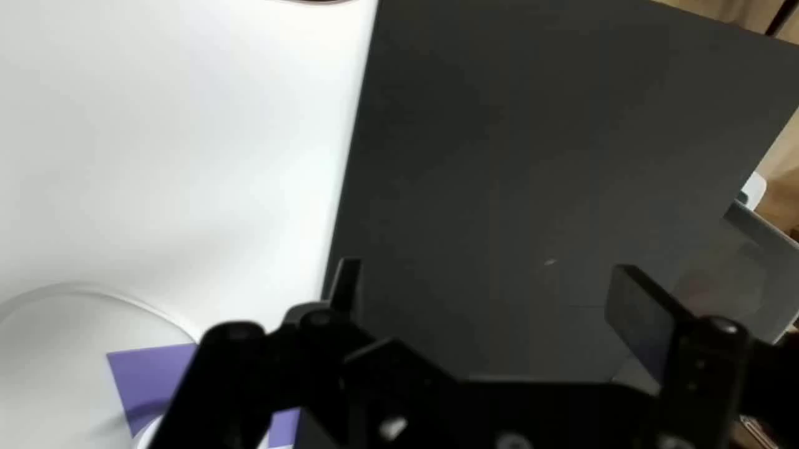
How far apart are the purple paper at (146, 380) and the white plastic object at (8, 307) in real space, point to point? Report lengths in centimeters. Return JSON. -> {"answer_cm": 18.3}
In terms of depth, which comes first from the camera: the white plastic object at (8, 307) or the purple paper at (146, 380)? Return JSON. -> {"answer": "white plastic object"}
